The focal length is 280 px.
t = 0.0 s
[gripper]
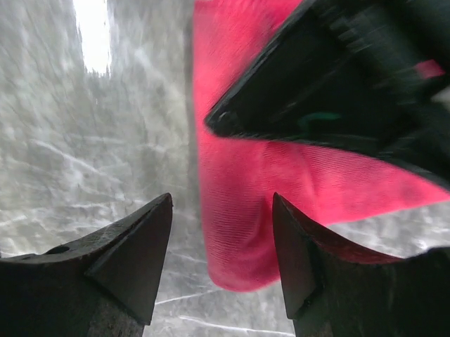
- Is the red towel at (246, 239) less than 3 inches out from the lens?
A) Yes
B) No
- B
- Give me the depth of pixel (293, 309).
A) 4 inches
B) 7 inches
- A
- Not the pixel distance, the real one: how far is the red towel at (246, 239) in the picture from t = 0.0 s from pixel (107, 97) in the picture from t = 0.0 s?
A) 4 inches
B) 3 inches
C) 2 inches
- A
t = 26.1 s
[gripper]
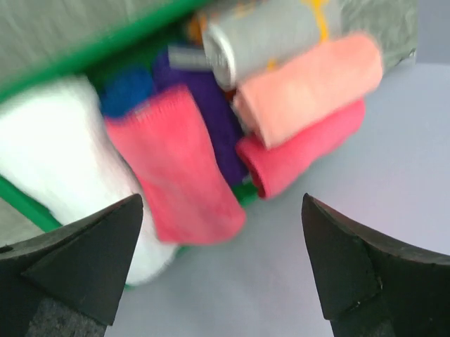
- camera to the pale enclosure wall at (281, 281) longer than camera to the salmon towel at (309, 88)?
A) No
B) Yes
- B
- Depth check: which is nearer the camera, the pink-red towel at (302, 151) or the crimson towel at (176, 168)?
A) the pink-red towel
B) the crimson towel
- B
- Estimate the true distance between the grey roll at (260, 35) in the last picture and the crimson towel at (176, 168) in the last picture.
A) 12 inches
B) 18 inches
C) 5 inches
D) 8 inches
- C
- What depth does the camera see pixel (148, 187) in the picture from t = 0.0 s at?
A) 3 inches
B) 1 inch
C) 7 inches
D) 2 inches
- C
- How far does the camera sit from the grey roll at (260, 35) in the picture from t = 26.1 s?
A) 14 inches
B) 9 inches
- B
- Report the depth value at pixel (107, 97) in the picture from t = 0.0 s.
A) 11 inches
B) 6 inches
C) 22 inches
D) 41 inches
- B
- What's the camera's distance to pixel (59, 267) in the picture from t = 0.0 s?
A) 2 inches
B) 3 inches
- A
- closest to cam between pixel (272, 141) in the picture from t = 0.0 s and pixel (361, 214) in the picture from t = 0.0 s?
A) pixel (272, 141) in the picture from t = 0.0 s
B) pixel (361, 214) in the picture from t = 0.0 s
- A
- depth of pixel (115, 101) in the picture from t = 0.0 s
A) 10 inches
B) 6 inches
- B
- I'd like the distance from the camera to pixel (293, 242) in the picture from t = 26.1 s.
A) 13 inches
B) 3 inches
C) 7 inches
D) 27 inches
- A
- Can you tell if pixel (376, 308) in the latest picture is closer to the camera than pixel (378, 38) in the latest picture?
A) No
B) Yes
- B
